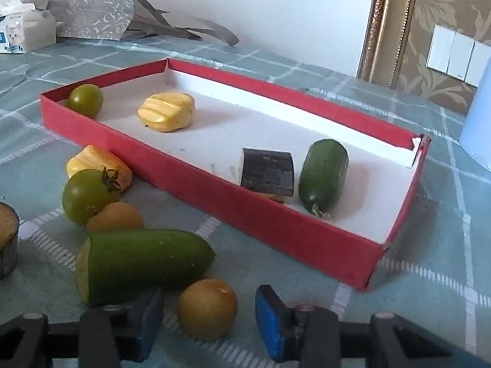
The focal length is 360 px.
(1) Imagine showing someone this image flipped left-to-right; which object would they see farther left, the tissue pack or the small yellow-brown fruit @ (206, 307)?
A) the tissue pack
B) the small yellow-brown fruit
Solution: B
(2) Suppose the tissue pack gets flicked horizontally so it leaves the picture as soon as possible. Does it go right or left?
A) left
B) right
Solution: A
